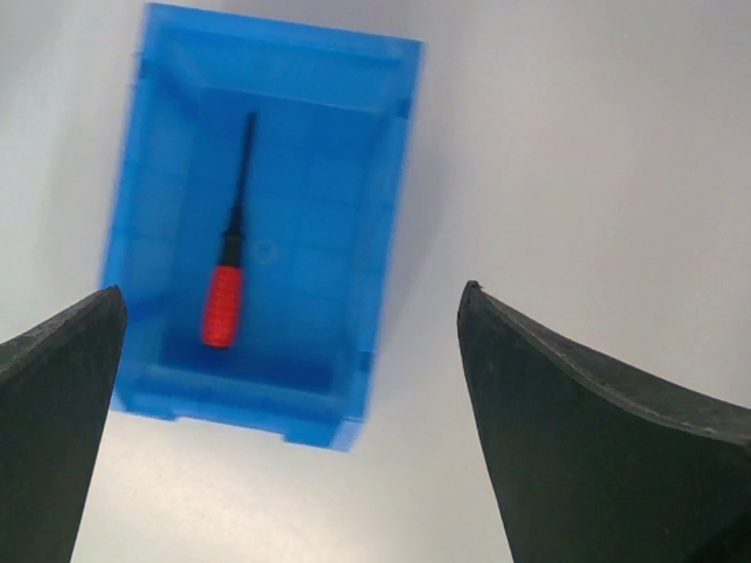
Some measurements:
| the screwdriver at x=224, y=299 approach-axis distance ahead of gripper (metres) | 0.137 |
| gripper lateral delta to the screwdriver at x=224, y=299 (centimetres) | left by 4.6 |
